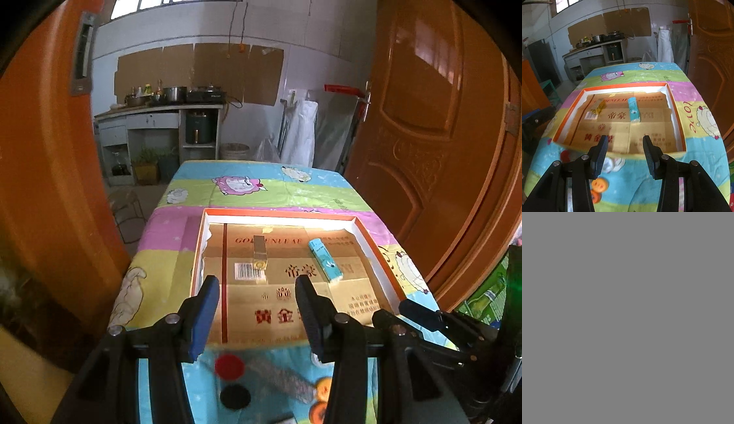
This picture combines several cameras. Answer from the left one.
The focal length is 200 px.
**Question:** Where along the depth axis is the point at 215,101, counting from the camera (cm)? Answer in a sentence.
**Answer:** From the lens, the point at 215,101 is about 131 cm away.

**Question:** How far is the orange-rimmed tray at pixel 280,214 from the point at 343,73 (cm)? Answer in a sentence.
**Answer:** distance from the orange-rimmed tray at pixel 280,214 to the point at 343,73 is roughly 226 cm

**Question:** Along the viewing direction, how far away is the orange-rimmed tray at pixel 280,214 (cm)? Answer in a sentence.
**Answer:** The orange-rimmed tray at pixel 280,214 has a depth from the camera of 36 cm.

**Question:** Is the grey kitchen counter at pixel 156,109 in front of the point at 417,248, as seen from the camera? Answer yes or no.
**Answer:** no

**Question:** Which is closer to where the photo was taken from, the point at 277,156 or the point at 274,127? Answer in a sentence.
**Answer:** Measured from the camera, the closer of the point at 277,156 and the point at 274,127 is the point at 277,156.

